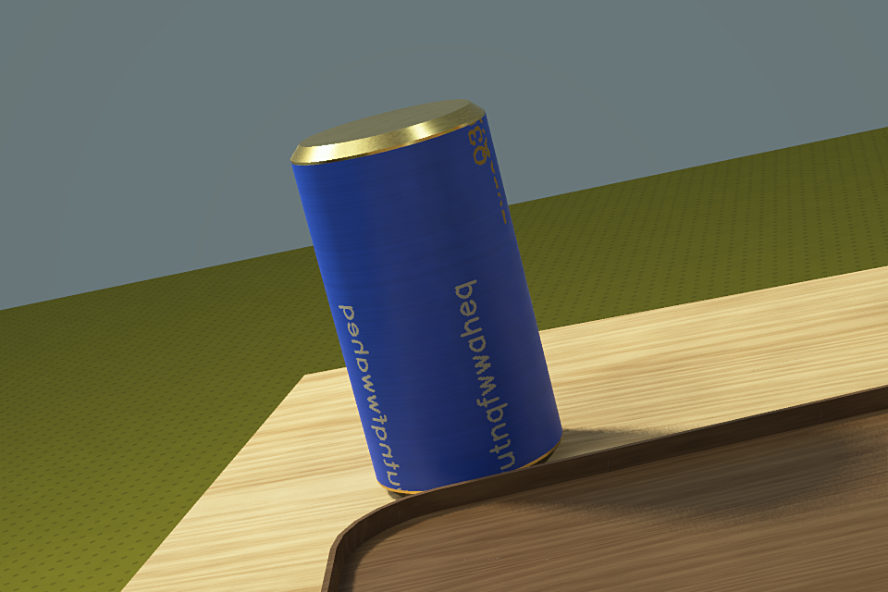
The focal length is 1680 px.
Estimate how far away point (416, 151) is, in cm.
52.2
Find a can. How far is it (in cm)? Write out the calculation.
Position in the image: (428, 295)
Edges: (382, 113), (471, 479)
Apparent span = sqrt((471 - 382)**2 + (479 - 113)**2) = 377 px
Real span ~ 12.6 cm
Distance = focal length * real span / apparent span = 1680 * 12.6 / 377 = 56.1 cm
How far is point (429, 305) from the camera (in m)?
0.532
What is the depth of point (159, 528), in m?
2.983
